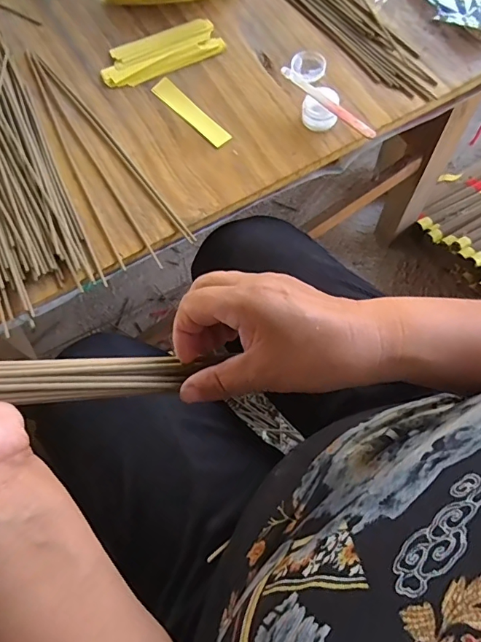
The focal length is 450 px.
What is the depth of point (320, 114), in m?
0.455
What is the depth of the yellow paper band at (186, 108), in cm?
49.2
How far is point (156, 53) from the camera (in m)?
0.514
